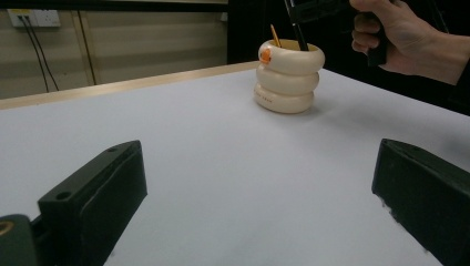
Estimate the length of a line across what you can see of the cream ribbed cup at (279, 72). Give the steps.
Physical size ≈ 9.4 cm
Edge pixels: (258, 66), (317, 83)
Apparent size = √((317 - 258)² + (83 - 66)²) = 61 px
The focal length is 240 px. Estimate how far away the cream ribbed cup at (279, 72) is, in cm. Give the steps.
Distance = focal length · physical size / apparent size = 240 · 9.4 / 61 = 37.0 cm
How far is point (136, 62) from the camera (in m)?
1.512
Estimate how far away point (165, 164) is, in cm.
25.9
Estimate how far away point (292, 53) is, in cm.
33.5
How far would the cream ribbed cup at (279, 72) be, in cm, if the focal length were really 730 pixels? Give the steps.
Distance = focal length · physical size / apparent size = 730 · 9.4 / 61 = 112.5 cm
